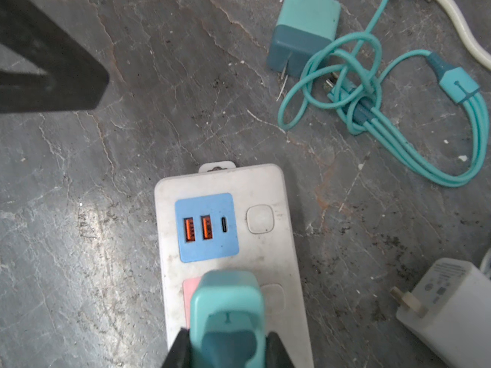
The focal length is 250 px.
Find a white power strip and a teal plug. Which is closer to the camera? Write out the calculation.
White power strip: at (271, 192), depth ≈ 14.8 cm
Teal plug: at (225, 305), depth ≈ 8.5 cm
Comparison: 8.5 < 14.8
Answer: teal plug
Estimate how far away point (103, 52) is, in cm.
19.1
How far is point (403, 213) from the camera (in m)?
0.180
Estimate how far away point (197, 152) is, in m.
0.182
